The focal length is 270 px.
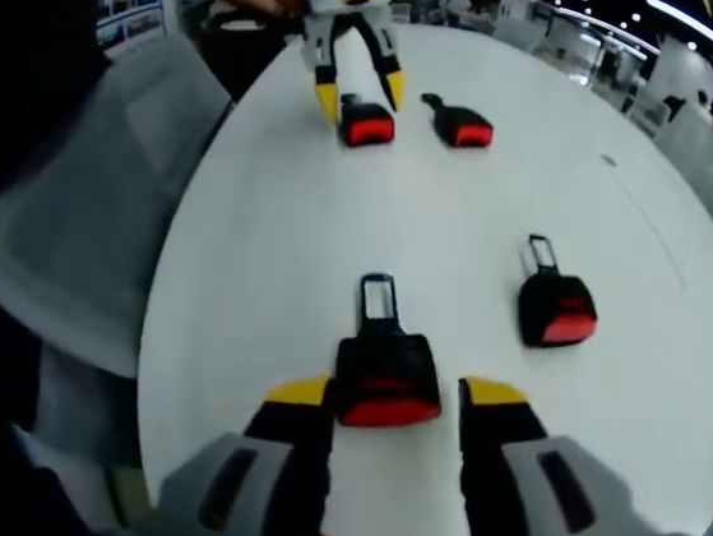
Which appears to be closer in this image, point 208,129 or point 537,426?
point 537,426

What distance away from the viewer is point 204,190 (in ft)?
0.77

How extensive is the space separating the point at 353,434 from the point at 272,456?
0.271ft

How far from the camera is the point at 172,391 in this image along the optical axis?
0.437 feet

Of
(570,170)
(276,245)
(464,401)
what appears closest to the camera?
(464,401)

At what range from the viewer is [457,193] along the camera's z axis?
8.47 inches

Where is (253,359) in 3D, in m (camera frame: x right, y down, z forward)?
(-0.063, 0.055, 0.147)

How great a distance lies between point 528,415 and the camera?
6.5 centimetres

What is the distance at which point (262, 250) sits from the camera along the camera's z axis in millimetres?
189

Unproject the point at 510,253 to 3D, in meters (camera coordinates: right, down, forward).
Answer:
(0.117, -0.011, 0.180)

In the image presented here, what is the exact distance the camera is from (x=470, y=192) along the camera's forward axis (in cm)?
21.6

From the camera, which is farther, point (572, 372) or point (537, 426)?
point (572, 372)

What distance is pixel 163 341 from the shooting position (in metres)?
0.15

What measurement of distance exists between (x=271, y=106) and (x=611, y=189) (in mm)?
507

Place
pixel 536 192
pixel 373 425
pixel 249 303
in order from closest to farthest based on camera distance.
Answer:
pixel 373 425, pixel 249 303, pixel 536 192

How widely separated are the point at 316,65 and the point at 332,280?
21.4 centimetres

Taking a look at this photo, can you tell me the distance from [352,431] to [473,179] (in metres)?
0.23

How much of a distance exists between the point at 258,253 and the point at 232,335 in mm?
63

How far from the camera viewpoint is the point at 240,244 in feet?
0.64

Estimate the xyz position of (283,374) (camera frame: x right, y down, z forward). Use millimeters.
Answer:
(-43, 61, 143)

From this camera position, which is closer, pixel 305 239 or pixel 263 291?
pixel 263 291

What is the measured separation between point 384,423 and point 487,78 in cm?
64.5

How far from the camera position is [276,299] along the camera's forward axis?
168mm
